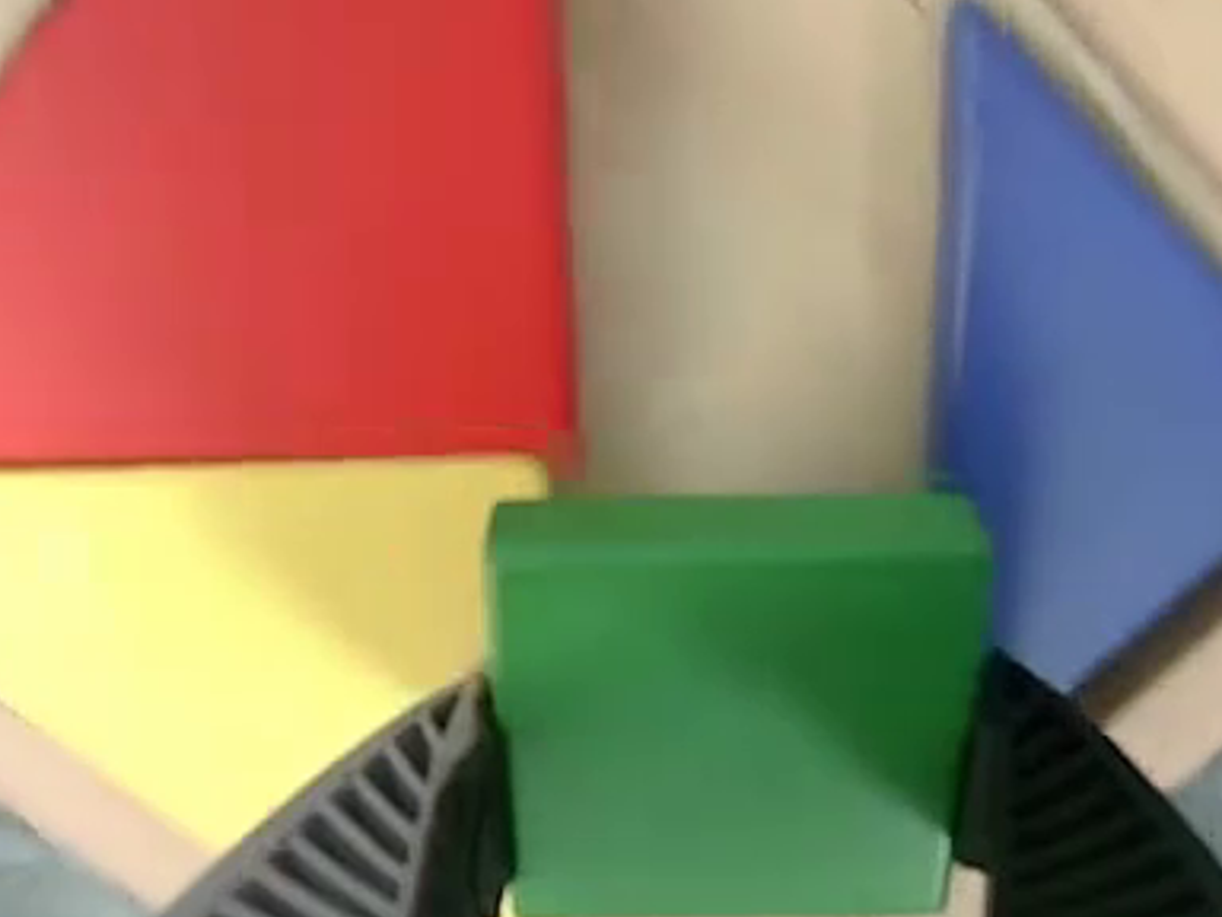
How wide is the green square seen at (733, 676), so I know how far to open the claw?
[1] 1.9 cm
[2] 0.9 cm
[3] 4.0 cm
3
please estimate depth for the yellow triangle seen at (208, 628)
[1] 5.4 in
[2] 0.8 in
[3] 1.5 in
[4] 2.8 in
1
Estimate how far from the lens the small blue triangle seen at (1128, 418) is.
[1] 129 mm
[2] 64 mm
1
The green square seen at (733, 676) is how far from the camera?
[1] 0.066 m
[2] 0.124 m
2
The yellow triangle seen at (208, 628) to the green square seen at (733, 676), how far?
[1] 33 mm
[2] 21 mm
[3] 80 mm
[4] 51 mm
4
